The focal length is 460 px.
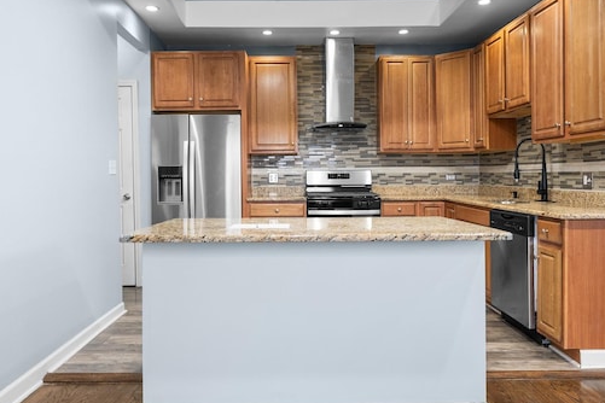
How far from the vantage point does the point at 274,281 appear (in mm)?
2118

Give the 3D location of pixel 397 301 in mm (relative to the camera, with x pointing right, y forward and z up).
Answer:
(439, 2131, -457)

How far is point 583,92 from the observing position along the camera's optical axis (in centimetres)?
285

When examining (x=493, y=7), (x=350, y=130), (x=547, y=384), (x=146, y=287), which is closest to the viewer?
(x=146, y=287)

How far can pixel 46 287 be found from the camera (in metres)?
2.64

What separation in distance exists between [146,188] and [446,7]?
3.33 m

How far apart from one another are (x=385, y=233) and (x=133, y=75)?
143 inches

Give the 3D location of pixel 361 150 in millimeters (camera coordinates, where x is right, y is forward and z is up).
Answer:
(670, 5187, 584)

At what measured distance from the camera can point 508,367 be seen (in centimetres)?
271

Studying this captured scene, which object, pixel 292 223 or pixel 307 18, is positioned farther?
pixel 307 18

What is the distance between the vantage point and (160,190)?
453 centimetres

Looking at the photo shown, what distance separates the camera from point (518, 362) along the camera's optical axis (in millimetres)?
2781

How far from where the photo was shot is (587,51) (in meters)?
2.80

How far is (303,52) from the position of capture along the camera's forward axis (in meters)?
5.11

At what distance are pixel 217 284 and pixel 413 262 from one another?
901 mm

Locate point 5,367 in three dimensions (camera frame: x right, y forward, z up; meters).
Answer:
(-1.47, 2.29, -0.82)

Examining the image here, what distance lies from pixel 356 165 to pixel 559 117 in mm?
2384

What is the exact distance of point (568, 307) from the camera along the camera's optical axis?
8.86ft

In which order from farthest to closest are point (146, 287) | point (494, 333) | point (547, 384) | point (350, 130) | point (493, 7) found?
point (350, 130)
point (493, 7)
point (494, 333)
point (547, 384)
point (146, 287)

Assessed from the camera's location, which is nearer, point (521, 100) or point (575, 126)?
point (575, 126)

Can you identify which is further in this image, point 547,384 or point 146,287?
point 547,384

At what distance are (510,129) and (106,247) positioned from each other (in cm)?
378

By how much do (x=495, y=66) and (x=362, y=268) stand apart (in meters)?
2.87
